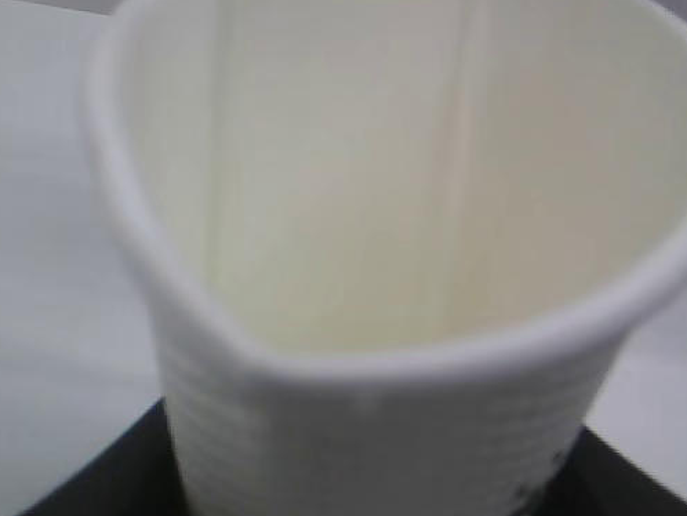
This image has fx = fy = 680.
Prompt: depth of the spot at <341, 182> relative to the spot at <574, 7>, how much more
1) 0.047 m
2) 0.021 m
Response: 2

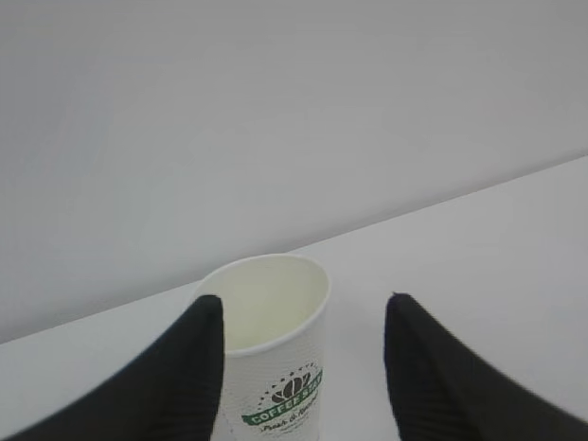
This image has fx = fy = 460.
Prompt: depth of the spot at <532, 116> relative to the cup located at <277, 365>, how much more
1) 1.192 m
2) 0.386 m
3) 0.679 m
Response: 2

